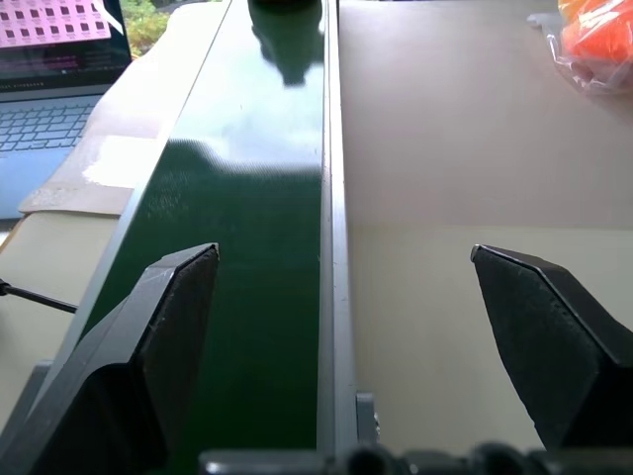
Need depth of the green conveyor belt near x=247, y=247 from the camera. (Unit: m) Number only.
0.15
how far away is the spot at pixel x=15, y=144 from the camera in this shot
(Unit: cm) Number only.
42
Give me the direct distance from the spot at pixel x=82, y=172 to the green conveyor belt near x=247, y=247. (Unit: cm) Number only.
19
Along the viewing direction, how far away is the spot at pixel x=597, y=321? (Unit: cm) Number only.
7
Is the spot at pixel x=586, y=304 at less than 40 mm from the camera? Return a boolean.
false
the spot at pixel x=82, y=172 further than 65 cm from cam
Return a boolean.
false
